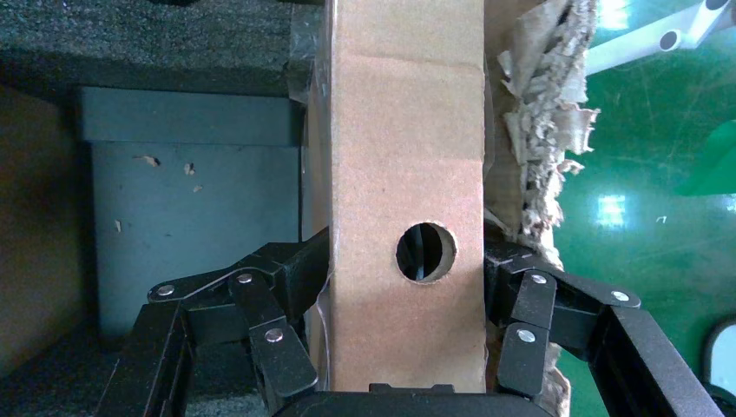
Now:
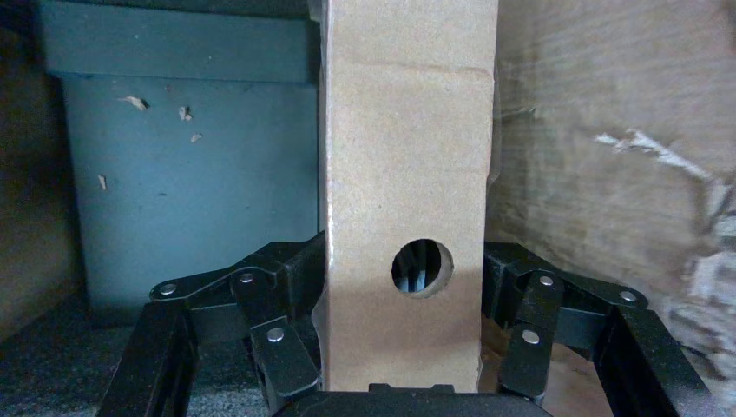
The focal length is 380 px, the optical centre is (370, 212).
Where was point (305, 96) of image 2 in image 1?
[289, 156]
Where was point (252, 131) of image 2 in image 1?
[244, 183]
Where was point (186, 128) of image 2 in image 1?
[189, 181]
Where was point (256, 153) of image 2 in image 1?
[247, 201]
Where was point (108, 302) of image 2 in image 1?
[116, 329]
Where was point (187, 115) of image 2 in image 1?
[190, 171]
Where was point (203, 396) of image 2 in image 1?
[197, 403]
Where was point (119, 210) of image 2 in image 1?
[130, 249]
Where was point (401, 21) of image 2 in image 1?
moved
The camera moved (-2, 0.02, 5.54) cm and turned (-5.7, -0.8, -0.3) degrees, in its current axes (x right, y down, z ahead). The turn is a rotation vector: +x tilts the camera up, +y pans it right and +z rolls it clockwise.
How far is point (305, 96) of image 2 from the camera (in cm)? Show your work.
Same point in image 1: (289, 156)
Lens distortion: small
Without the rotation = (289, 156) rotated by (5.7, 0.8, 0.3) degrees = (293, 116)
Disparity in y = 116 − 96 = 20 px
Pixels from centre = 116 − 212 = -96 px
Depth = (focal length × move down − pixels from centre × move ahead) ÷ disparity = (380 × 0.02 − (-96) × 5.54) ÷ 20 = (7.6 − (-531.84)) ÷ 20 = 539.44 ÷ 20 = 27.0 cm
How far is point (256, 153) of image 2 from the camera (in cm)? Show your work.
Same point in image 1: (247, 201)
Lens distortion: small
Without the rotation = (247, 201) rotated by (5.7, 0.8, 0.3) degrees = (252, 162)
Disparity in y = 162 − 153 = 9 px, too small to triangulate
Depth ≈ 27.3 cm
